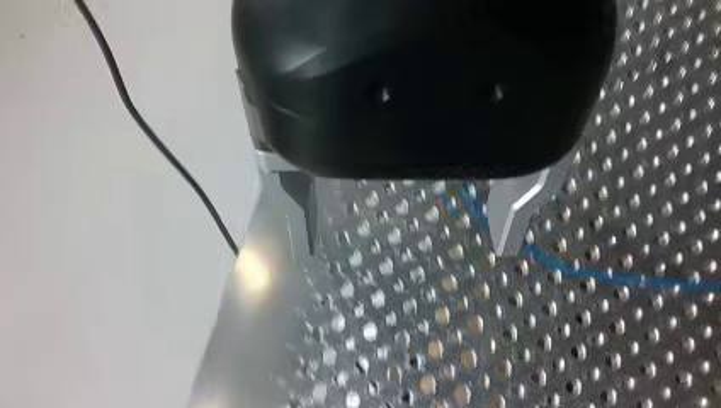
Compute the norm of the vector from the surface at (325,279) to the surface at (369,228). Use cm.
4.3
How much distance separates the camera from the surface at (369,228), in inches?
13.0
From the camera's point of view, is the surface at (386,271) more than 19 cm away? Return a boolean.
True
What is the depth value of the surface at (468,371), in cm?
30.2
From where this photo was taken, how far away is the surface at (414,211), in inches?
13.1
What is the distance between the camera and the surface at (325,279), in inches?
12.6
